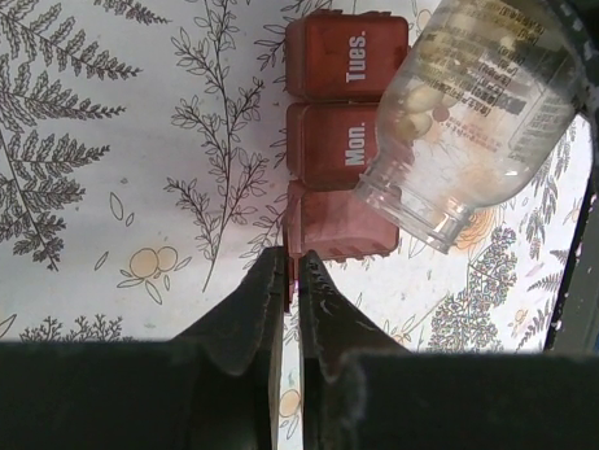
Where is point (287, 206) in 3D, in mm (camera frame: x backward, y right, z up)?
(-178, -4, 7)

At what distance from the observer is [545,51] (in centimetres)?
12.4

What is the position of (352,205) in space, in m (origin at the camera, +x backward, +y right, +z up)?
(-0.179, 0.018, 0.007)

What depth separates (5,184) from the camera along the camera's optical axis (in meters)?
0.141

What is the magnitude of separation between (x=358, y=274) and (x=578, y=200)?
0.579 ft

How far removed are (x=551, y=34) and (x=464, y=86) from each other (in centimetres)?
2.4

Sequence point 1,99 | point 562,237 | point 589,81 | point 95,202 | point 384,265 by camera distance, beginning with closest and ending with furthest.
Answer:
point 589,81
point 1,99
point 95,202
point 384,265
point 562,237

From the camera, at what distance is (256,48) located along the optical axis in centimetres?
17.2

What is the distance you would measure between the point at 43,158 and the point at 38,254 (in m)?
0.029

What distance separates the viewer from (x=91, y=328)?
16.5 centimetres

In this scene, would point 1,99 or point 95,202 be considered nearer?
point 1,99

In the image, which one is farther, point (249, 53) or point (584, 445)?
point (249, 53)

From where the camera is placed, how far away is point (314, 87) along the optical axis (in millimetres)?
162

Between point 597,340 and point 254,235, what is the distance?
0.988 feet

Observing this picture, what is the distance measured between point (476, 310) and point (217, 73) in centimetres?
19.6

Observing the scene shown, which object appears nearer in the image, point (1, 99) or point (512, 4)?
point (512, 4)

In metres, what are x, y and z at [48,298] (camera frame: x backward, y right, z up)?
(-0.156, -0.077, -0.023)

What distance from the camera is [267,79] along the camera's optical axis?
177 millimetres

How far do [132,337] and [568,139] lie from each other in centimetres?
25.9

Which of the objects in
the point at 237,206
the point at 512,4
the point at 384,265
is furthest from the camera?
the point at 384,265

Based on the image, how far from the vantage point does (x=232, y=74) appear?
0.556 ft

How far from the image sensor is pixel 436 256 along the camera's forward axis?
25.1 centimetres

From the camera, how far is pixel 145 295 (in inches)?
6.80
